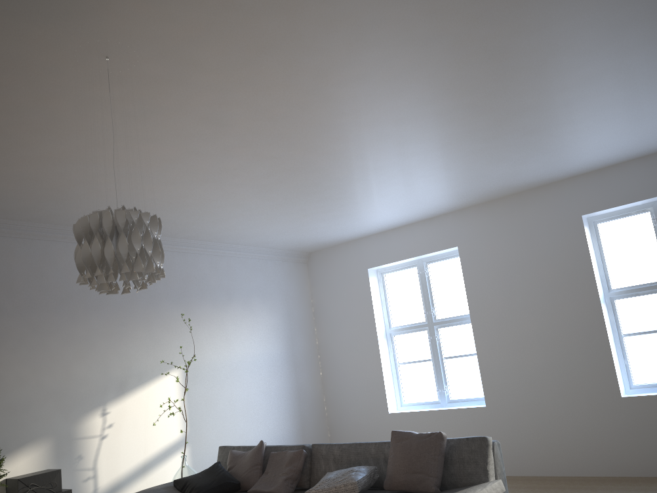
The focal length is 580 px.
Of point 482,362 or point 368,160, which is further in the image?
point 482,362

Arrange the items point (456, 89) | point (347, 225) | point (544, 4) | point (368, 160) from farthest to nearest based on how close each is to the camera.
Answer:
point (347, 225) > point (368, 160) > point (456, 89) > point (544, 4)

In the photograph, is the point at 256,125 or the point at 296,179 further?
the point at 296,179

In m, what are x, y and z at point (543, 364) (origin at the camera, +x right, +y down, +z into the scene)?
(2.11, 1.16, 5.68)

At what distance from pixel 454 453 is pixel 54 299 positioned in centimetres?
344

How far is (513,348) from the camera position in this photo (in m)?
5.87

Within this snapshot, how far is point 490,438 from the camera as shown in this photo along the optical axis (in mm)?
3707

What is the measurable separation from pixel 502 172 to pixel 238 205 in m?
2.35

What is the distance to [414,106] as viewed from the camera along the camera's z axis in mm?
3560

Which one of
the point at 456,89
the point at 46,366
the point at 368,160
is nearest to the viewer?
the point at 456,89

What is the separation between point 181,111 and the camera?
3.22 metres

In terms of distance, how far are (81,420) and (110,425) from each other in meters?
0.27

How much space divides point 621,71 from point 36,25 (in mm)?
3116

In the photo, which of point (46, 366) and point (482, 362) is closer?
point (46, 366)

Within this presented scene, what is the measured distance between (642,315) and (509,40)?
3.61m

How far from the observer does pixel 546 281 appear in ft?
18.8

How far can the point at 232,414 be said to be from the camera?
6.09 meters

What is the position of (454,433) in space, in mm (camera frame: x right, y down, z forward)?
(1345, 2006, 6191)

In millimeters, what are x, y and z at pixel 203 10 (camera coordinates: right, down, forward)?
(-507, -959, 2377)

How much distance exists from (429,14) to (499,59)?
2.22 feet

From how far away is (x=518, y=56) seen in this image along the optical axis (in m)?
3.11

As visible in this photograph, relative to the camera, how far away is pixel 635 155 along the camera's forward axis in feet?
17.0

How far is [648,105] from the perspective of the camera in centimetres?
406
